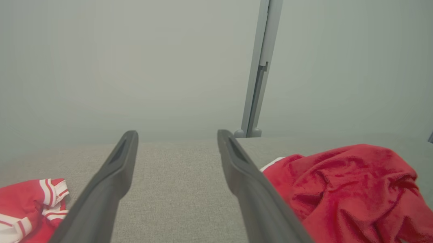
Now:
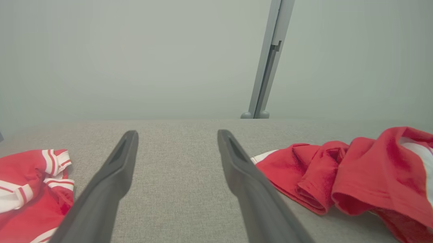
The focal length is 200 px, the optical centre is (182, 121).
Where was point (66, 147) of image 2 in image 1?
[62, 175]
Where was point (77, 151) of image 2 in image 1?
[74, 179]
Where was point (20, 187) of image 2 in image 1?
[19, 220]
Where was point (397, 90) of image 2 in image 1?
[382, 103]
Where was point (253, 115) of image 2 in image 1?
[245, 134]
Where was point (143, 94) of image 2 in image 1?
[138, 116]
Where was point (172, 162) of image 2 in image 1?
[169, 187]
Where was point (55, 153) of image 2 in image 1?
[53, 183]
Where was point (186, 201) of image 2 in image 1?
[184, 227]
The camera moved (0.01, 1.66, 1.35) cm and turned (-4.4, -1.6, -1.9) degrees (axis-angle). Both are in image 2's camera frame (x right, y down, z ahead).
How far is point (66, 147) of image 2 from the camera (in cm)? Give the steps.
Same point in image 1: (62, 175)
Lens distortion: small
Without the rotation = (62, 175) rotated by (4.4, 1.6, 1.9) degrees = (70, 154)
Parallax in y = 154 - 147 = 7 px, too small to triangulate
Depth ≈ 35.5 cm
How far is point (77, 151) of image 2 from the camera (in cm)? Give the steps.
Same point in image 1: (74, 179)
Lens distortion: small
Without the rotation = (74, 179) rotated by (4.4, 1.6, 1.9) degrees = (81, 159)
Parallax in y = 159 - 151 = 8 px, too small to triangulate
Depth ≈ 34.2 cm
